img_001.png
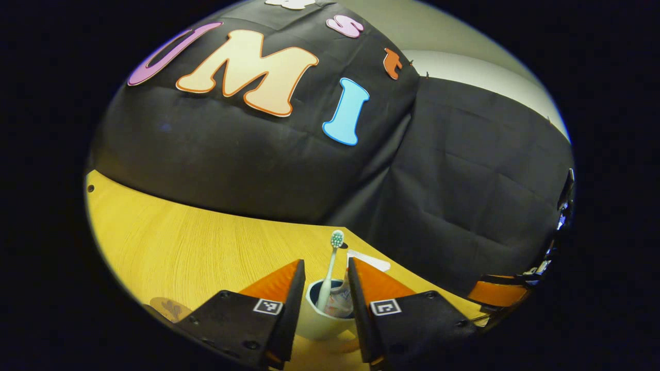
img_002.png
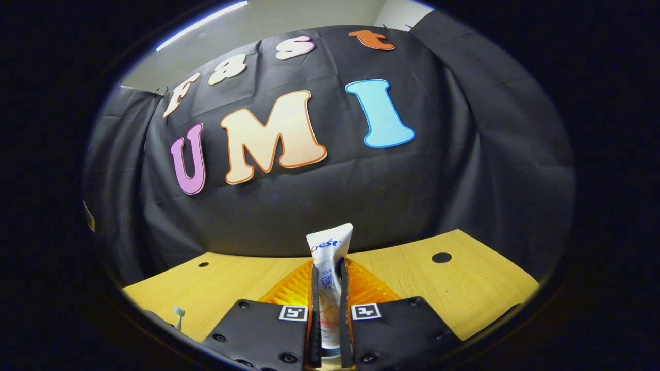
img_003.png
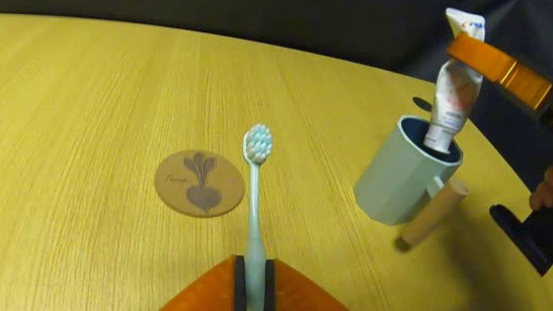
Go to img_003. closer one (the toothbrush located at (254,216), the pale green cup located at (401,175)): the toothbrush
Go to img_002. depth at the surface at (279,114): 502 millimeters
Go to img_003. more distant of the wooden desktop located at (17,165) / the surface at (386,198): the surface at (386,198)
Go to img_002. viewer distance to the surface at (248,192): 526 millimeters
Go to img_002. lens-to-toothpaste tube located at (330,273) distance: 115 millimeters
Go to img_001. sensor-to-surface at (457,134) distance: 535 millimeters
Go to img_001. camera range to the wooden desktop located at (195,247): 217 millimeters
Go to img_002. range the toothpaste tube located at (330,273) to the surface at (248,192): 502 millimeters
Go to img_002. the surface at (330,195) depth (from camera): 496 millimeters
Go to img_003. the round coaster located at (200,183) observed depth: 291 millimeters
